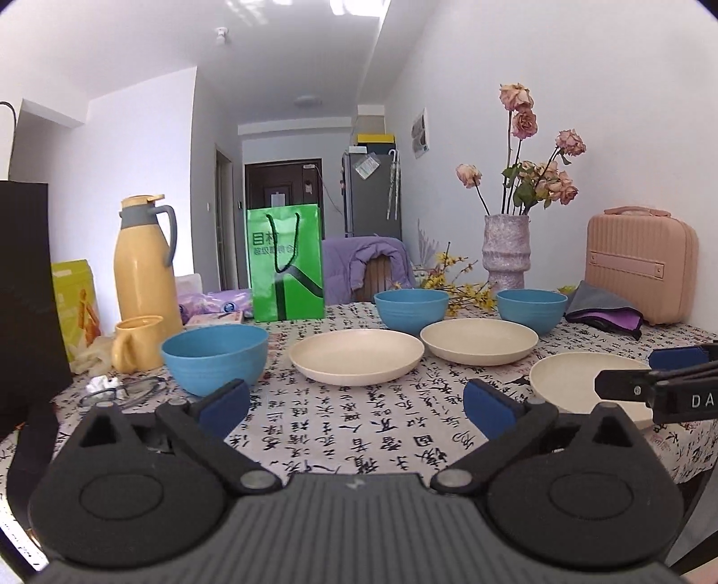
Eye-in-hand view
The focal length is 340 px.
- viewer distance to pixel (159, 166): 249 cm
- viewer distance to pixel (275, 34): 209 cm
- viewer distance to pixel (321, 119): 428 cm
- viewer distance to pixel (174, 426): 7 cm
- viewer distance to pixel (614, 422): 7 cm
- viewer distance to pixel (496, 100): 129 cm
